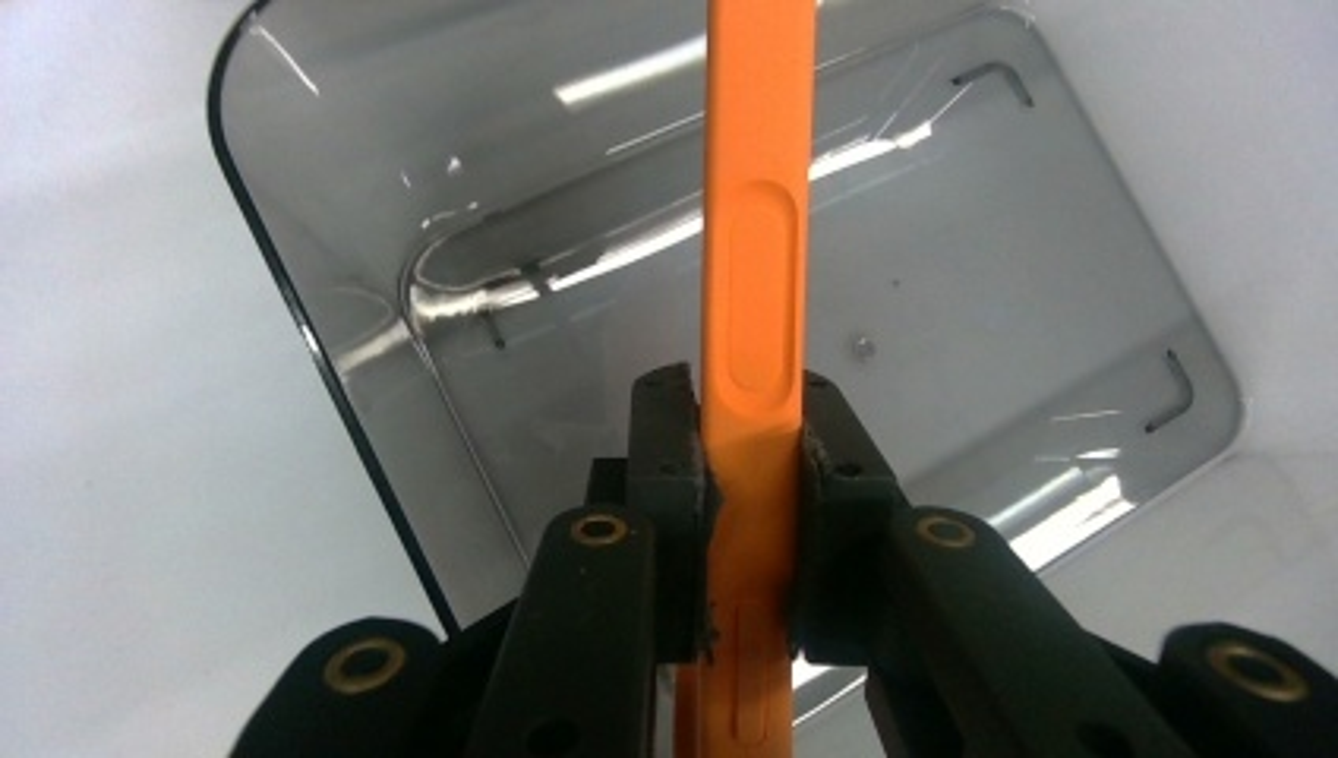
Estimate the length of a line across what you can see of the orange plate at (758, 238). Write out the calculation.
True span ≈ 1.2 cm
Edges: (700, 377), (801, 380)
Apparent span = sqrt((801 - 700)^2 + (380 - 377)^2) = 101 px
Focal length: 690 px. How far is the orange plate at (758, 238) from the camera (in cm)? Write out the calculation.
Depth = focal length * true span / apparent span = 690 * 1.2 / 101 = 8.2 cm
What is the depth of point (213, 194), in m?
0.184
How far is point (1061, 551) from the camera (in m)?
0.205
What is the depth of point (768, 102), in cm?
8.0
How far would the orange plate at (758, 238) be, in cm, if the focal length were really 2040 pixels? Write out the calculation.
Depth = focal length * true span / apparent span = 2040 * 1.2 / 101 = 24.2 cm
